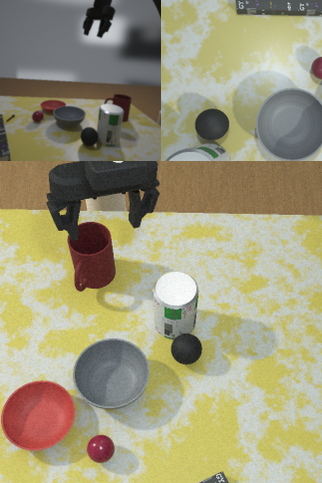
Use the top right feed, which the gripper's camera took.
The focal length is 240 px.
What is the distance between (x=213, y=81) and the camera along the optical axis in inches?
18.06

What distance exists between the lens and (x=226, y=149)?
1.420 feet

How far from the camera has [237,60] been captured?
46.2 cm

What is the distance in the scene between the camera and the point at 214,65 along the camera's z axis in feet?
1.524
